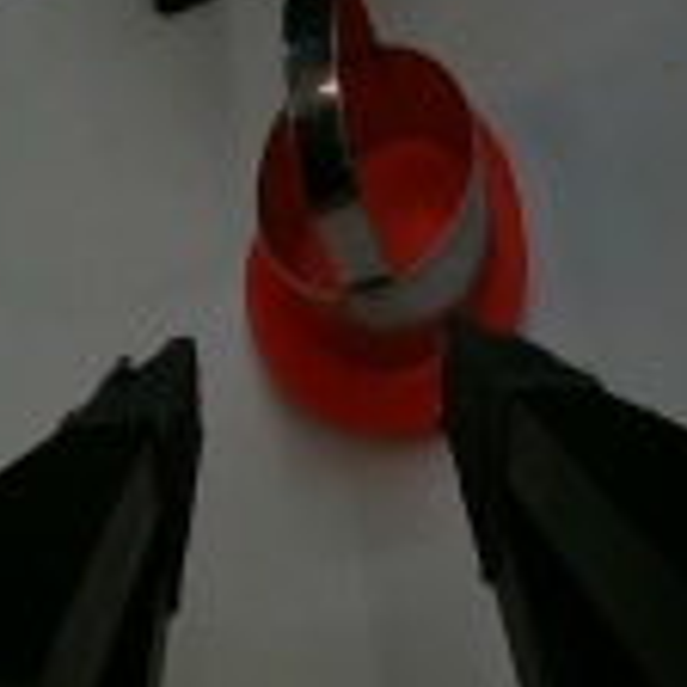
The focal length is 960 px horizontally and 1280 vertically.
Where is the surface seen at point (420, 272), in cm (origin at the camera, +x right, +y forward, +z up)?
(1.8, 23.1, 1.3)

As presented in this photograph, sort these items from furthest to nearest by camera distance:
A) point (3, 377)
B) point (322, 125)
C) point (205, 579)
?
point (3, 377), point (205, 579), point (322, 125)

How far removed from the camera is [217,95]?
323mm

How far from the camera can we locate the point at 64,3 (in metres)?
0.36

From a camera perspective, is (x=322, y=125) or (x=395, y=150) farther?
(x=395, y=150)

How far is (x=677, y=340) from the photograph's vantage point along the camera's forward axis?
0.812ft

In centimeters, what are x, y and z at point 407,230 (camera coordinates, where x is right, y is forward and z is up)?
(1.8, 26.9, 2.4)

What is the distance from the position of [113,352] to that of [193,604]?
71 mm

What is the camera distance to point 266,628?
25.5 centimetres

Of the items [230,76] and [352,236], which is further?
[230,76]

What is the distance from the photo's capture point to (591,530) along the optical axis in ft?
0.32

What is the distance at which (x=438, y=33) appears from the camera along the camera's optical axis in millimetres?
303

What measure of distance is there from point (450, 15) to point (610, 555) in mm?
230

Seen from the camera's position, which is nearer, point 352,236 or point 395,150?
point 352,236

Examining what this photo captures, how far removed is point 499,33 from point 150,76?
0.406 feet

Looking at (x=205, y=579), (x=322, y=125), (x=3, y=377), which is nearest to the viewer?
(x=322, y=125)

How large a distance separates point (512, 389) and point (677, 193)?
0.16m

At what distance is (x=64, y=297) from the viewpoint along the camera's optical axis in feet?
1.03

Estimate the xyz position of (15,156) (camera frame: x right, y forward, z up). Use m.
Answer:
(-0.121, 0.344, 0.052)

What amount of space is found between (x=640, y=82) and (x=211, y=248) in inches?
5.23

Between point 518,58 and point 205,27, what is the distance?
0.11 meters

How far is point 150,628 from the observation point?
0.12 metres

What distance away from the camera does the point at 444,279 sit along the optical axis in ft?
0.78
